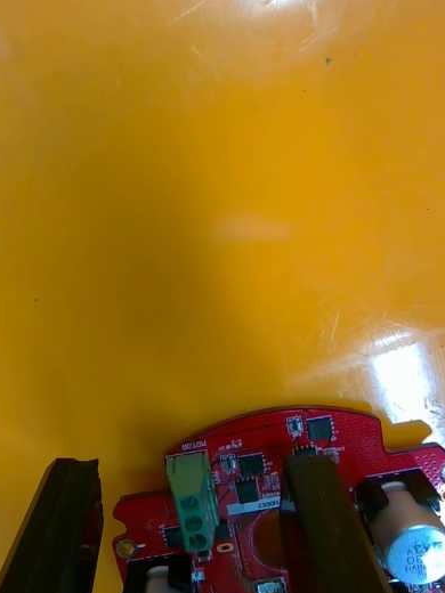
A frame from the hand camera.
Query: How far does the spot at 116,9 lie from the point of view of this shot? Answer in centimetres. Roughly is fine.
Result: 7
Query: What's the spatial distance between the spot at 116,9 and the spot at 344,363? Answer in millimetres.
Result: 89
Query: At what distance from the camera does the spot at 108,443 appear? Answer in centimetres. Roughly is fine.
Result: 12
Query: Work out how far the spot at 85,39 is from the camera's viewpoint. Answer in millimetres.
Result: 77
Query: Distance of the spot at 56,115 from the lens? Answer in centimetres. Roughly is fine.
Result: 8
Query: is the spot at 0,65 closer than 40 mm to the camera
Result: no
